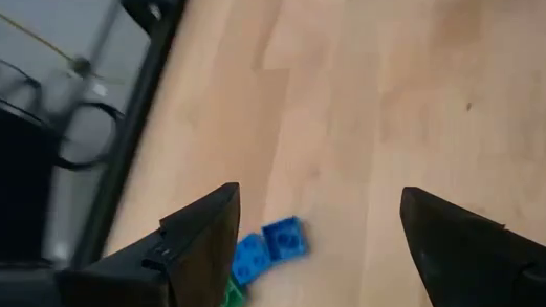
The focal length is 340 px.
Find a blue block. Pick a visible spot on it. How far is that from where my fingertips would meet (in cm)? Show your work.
Where the fingertips would meet: at (326, 202), depth ≈ 11.0 cm
Blue block: at (284, 235), depth ≈ 28.6 cm
Ahead = object depth − fingertip depth = 28.6 − 11.0 = 17.6 cm
Right of the fingertips ≈ -1.9 cm
Down from the fingertips ≈ 5.8 cm
Total distance = √(ahead² + right² + down²) = √(17.6² + (-1.9)² + 5.8²) = 18.6 cm
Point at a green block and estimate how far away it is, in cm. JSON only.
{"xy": [233, 303], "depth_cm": 27.6}
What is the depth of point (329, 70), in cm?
35.3
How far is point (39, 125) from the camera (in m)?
1.338
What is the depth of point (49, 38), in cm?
183.4
